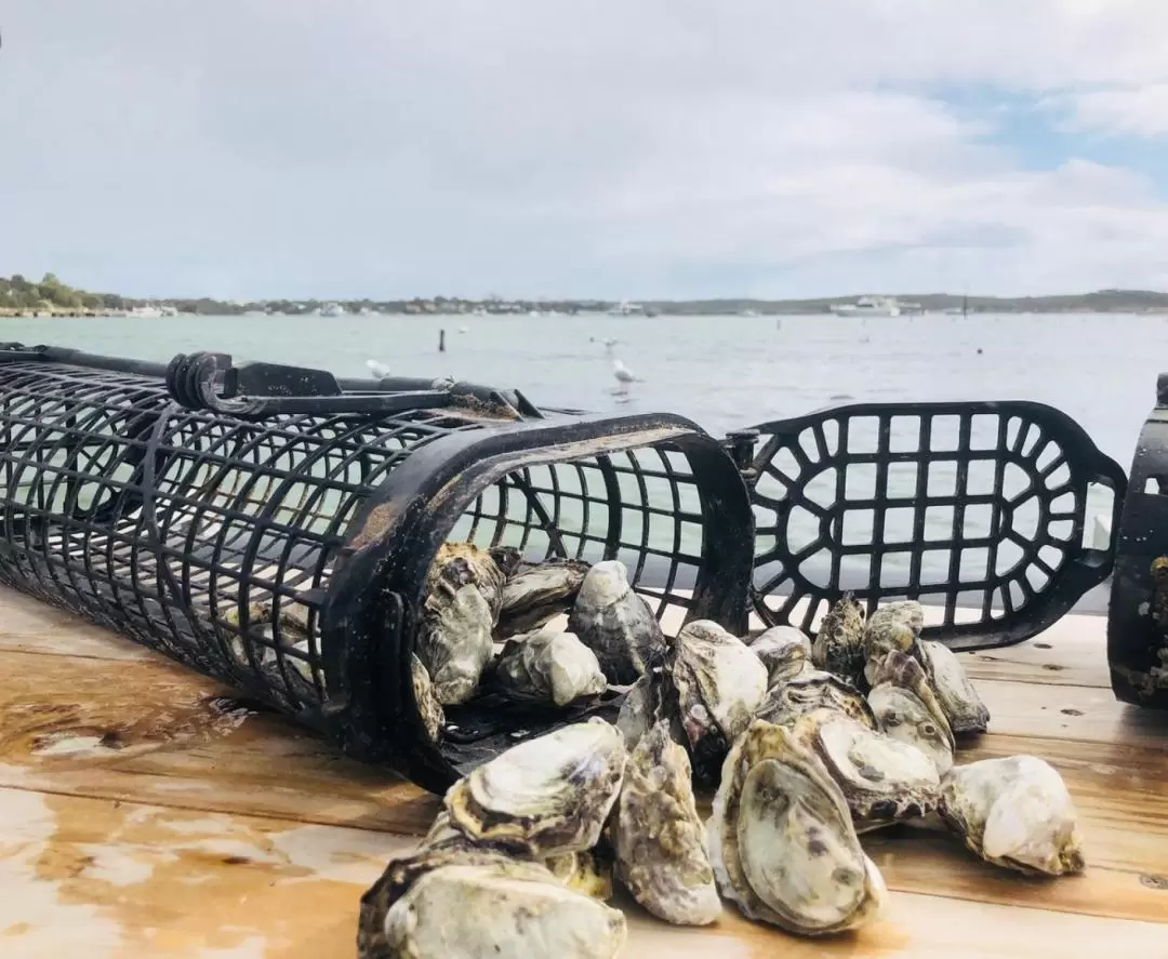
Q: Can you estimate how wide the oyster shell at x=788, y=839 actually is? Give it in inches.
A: 2.3
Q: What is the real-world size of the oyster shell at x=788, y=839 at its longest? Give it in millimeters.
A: 83
